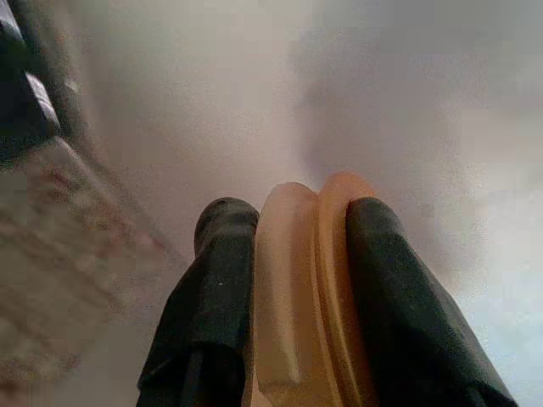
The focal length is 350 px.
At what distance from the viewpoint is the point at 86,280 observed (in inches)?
27.35

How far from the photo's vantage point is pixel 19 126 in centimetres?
69.7

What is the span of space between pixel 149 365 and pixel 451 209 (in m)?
0.142

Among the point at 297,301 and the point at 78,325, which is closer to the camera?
the point at 297,301

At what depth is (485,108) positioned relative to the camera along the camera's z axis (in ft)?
0.390

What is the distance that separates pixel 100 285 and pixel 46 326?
0.126 meters

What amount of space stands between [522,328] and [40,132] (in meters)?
0.861

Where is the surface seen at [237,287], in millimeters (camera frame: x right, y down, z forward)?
(-7, 15, 61)

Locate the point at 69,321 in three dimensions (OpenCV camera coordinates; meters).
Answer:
(-0.416, 0.240, 0.680)

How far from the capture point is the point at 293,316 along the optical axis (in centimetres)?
6.4

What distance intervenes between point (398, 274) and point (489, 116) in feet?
0.301

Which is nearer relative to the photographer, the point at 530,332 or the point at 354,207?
the point at 354,207

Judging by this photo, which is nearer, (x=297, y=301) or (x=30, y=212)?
(x=297, y=301)

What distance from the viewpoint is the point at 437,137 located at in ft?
0.458

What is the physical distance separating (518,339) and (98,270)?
72.4 centimetres

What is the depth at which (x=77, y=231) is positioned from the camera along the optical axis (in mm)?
705

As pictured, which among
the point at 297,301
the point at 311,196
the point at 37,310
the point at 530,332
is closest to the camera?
the point at 297,301

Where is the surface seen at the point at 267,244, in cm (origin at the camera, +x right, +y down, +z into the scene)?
(-0.2, 0.9, 7.6)

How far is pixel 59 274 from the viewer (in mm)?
690

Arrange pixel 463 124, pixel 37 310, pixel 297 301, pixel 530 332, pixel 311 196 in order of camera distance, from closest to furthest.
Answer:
pixel 297 301, pixel 311 196, pixel 463 124, pixel 530 332, pixel 37 310

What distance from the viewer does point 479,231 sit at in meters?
0.150

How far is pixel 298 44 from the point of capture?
6.49 inches
